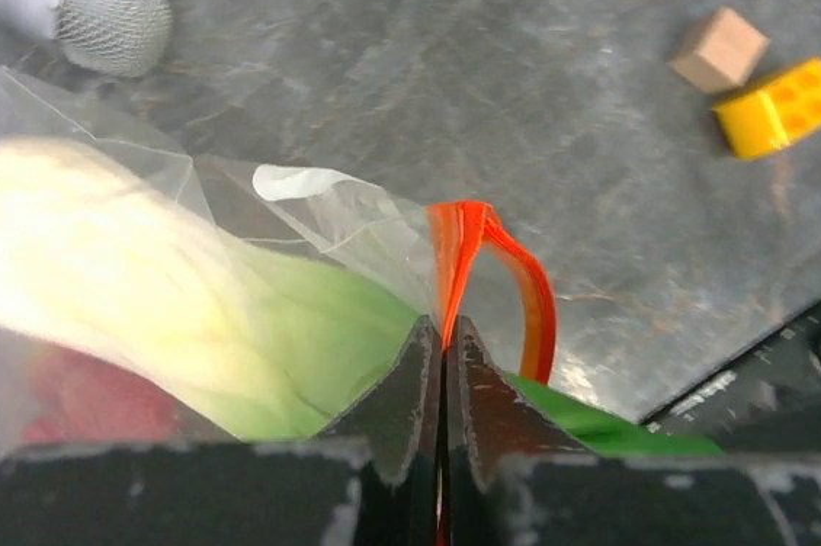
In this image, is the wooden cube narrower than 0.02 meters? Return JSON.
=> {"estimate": false}
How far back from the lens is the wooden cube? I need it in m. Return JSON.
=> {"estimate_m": 0.323}
